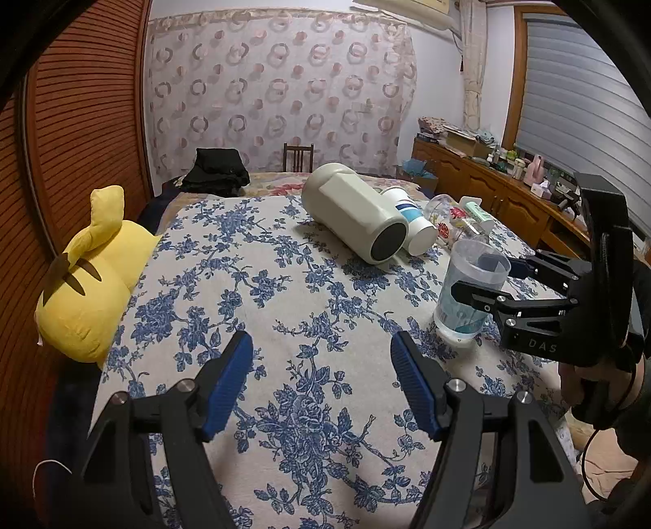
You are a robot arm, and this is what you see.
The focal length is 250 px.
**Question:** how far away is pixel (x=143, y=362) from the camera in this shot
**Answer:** 15.9 centimeters

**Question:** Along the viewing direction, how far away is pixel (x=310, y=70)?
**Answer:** 151.1 centimeters

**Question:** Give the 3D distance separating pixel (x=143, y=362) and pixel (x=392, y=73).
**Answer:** 238.7 centimeters

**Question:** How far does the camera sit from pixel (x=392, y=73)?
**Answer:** 158.9 centimeters

